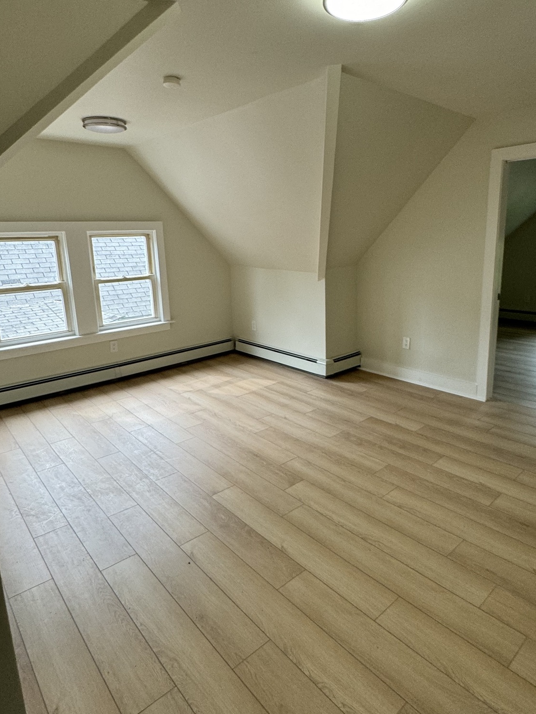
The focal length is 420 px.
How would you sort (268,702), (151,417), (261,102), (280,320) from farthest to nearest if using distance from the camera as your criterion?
(280,320), (151,417), (261,102), (268,702)

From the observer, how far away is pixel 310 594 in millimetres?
1854

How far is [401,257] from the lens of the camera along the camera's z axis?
4033 millimetres

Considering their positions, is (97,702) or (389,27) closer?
(97,702)

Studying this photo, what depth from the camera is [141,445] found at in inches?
127

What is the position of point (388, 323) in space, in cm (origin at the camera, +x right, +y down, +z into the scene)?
(126, -37, 433)

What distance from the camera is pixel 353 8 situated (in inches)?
60.8

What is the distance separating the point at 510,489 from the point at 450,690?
1375 mm

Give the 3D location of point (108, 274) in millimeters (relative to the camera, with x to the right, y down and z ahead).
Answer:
(-1667, -884, 4455)

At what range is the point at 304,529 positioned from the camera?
2.24 meters

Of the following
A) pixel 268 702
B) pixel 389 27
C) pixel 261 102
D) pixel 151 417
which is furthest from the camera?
pixel 151 417

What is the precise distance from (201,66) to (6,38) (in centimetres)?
98

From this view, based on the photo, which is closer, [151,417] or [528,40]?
[528,40]

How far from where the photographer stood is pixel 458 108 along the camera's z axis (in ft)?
9.75

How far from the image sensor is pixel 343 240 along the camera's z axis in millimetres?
3840

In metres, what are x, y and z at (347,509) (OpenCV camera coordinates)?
(0.45, 0.83, 2.38)

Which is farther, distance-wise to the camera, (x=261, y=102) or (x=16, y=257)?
(x=16, y=257)

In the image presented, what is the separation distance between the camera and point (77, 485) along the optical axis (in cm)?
277

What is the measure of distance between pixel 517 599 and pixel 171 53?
2989 millimetres

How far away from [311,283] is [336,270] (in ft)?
0.95

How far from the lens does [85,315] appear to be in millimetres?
4317

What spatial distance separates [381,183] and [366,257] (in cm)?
105

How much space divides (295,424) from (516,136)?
279cm
